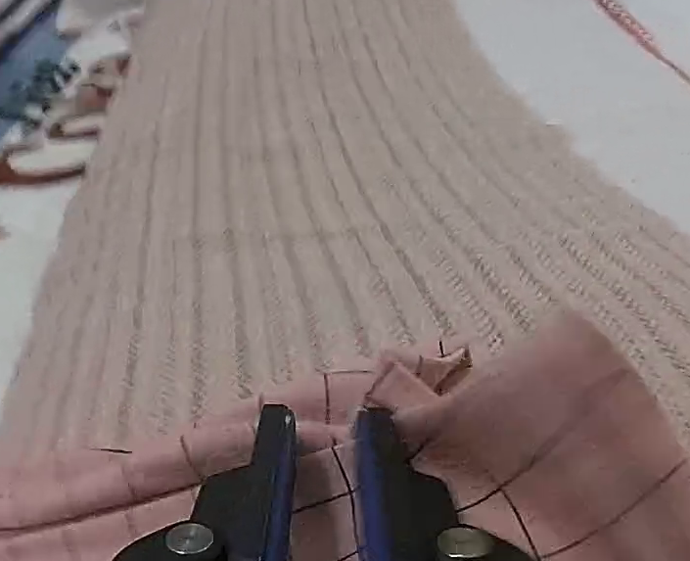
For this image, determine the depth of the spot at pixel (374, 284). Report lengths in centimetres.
20.5

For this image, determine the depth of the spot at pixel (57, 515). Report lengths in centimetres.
13.1

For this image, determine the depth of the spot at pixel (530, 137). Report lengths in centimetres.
29.1

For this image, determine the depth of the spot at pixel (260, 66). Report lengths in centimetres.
34.8

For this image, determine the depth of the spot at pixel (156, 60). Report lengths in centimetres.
38.0

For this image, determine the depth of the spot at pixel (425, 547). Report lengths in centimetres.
8.0

